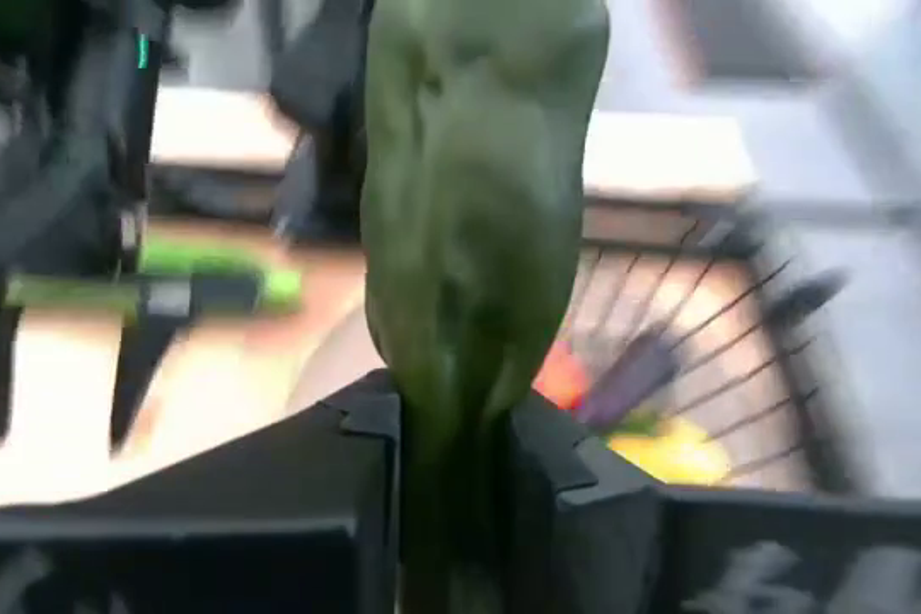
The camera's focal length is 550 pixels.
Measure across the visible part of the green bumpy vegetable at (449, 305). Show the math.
Physical size ≈ 3.0 cm
Edge pixels: (366, 303), (566, 308)
Apparent size = √((566 − 366)² + (308 − 303)²) = 200 px
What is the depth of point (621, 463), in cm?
6.9
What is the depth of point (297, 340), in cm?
46.4
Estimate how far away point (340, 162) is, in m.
0.447
